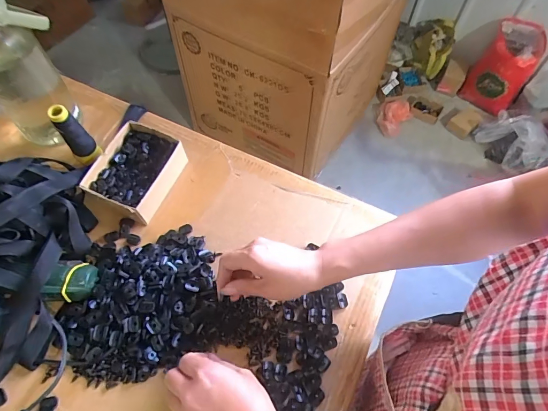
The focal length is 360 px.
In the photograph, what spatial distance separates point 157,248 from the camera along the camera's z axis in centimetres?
50.5

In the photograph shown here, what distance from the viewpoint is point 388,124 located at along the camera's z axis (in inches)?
66.94

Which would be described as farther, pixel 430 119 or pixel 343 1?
pixel 430 119

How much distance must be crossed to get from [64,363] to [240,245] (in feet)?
0.85

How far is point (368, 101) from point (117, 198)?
150.2cm

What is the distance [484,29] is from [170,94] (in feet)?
5.10

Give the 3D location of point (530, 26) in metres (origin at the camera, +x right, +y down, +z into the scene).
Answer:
(1.149, -0.802, 1.621)

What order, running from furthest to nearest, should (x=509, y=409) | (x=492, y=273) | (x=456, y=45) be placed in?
(x=456, y=45) → (x=492, y=273) → (x=509, y=409)

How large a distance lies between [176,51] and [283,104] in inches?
19.29

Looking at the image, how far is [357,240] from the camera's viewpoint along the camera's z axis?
1.329 ft

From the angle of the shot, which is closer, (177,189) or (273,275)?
(273,275)

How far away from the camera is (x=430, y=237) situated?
382 millimetres

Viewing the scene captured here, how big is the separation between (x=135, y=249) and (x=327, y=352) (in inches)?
11.60

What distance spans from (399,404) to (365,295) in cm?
14.7

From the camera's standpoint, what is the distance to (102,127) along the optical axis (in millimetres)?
612

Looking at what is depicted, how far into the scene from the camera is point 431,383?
0.33 meters

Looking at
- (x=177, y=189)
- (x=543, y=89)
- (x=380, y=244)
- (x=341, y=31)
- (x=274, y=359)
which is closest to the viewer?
(x=380, y=244)

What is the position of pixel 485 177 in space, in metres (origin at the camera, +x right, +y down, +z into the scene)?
(0.939, -0.125, 1.610)

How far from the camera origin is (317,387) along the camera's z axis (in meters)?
0.42

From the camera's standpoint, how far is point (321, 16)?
0.91m

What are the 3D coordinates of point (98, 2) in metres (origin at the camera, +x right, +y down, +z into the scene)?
(-0.928, -1.076, 1.916)

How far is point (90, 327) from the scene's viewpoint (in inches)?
17.44

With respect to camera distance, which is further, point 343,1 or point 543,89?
point 543,89
